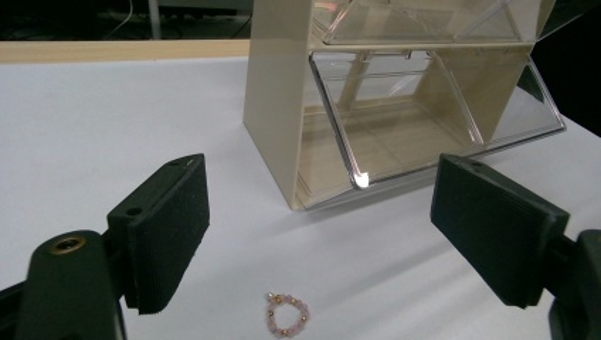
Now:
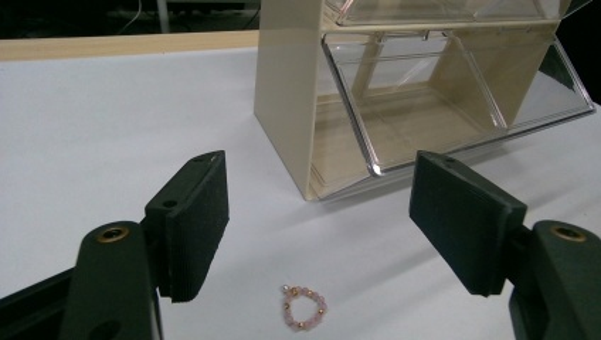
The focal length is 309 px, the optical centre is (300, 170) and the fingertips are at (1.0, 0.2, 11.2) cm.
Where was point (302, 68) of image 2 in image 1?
[290, 81]
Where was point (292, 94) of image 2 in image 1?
[280, 105]
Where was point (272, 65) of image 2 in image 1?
[262, 77]
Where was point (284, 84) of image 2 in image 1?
[273, 95]
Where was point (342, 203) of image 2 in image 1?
[327, 212]
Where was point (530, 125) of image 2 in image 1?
[508, 140]
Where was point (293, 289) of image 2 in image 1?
[277, 297]
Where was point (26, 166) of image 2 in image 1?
[12, 171]
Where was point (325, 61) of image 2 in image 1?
[312, 77]
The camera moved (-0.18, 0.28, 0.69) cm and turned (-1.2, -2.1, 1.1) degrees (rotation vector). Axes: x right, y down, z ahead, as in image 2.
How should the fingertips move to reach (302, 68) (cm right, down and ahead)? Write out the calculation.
In image 1: (290, 81)
Lens distortion: small
Corrected for the turn = (290, 81) rotated by (1.2, 2.1, -1.1) degrees = (300, 74)
Shift in y = 74 - 68 = 6 px, too small to triangulate
Estimated depth ~ 21.5 cm
Right of the camera = (x - centre x) * depth / focal length = (302 - 300) * 21.5 / 309 = 0.1 cm
Down from the camera = (y - centre y) * depth / focal length = (68 - 170) * 21.5 / 309 = -7.1 cm
From the fingertips = (right, down, depth) - fingertips = (0.1, -7.1, 21.5) - (1.0, 0.2, 11.2) = (-0.9, -7.3, 10.3) cm
Between the fingers? no
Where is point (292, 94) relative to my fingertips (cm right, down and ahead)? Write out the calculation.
In image 1: (280, 105)
Lens distortion: small
Corrected for the turn = (280, 105) rotated by (1.2, 2.1, -1.1) degrees = (290, 99)
Shift in y = 99 - 94 = 5 px, too small to triangulate
Estimated depth ~ 23.6 cm
Right of the camera = (x - centre x) * depth / focal length = (292 - 300) * 23.6 / 309 = -0.6 cm
Down from the camera = (y - centre y) * depth / focal length = (94 - 170) * 23.6 / 309 = -5.8 cm
From the fingertips = (right, down, depth) - fingertips = (-0.6, -5.8, 23.6) - (1.0, 0.2, 11.2) = (-1.6, -6.0, 12.4) cm
Between the fingers? no
